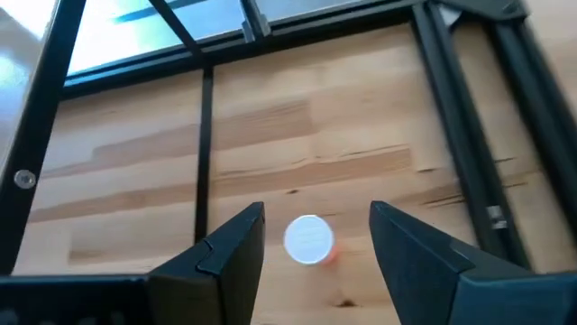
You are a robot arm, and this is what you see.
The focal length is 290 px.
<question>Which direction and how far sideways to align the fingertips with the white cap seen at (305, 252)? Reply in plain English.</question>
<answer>For the white cap seen at (305, 252): 0.005 m left.</answer>
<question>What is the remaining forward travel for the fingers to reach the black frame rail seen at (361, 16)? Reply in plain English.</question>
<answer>Looks like 0.206 m.</answer>
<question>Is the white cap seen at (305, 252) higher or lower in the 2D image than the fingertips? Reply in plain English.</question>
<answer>In the 2D image, the white cap seen at (305, 252) appears lower than the fingertips.</answer>
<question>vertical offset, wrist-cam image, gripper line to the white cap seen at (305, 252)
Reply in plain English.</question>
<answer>Moving 0.047 m down aligns it.</answer>
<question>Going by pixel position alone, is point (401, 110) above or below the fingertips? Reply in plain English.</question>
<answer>In the 2D image, point (401, 110) is above the fingertips.</answer>
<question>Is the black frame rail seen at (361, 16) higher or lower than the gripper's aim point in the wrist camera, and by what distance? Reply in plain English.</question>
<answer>Moving 0.088 m up aligns it.</answer>
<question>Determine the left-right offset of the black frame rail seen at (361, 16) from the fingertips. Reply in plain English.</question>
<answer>Estimate: 0.052 m right.</answer>
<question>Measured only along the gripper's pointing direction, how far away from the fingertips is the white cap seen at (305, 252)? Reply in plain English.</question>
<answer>0.038 m.</answer>
